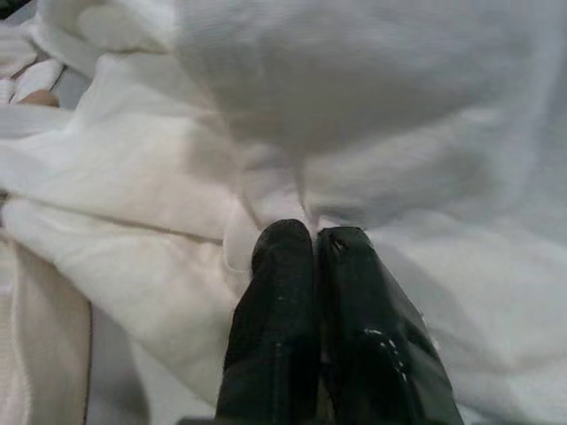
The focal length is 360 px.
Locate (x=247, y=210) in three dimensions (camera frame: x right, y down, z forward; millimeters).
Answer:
(-11, -1, 108)

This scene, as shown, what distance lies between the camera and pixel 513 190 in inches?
3.70

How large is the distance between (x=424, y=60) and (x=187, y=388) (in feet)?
0.34

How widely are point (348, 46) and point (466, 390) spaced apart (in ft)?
0.27

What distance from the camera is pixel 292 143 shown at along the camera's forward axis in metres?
0.09

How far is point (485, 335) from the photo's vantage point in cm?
8.8

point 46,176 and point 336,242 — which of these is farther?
point 46,176

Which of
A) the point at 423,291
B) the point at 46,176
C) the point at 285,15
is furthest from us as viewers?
the point at 46,176

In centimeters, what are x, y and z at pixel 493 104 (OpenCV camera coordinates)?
(4.8, -2.5, 8.2)

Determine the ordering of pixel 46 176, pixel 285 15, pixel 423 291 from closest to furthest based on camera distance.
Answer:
1. pixel 285 15
2. pixel 423 291
3. pixel 46 176

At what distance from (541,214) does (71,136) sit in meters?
0.17

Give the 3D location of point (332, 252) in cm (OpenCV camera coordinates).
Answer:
(1.0, 0.8, 7.7)

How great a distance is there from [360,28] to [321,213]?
0.05 meters

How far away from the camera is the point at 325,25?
0.223ft

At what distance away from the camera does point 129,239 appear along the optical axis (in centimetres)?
11.5

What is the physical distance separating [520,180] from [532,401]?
0.170ft

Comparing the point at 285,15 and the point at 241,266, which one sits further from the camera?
the point at 241,266

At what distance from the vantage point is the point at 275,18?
6.7cm

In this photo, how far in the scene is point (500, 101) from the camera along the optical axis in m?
0.08

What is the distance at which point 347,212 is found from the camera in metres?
0.10

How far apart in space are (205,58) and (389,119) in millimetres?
43

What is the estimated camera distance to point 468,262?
0.10m

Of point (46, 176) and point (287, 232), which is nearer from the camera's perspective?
point (287, 232)
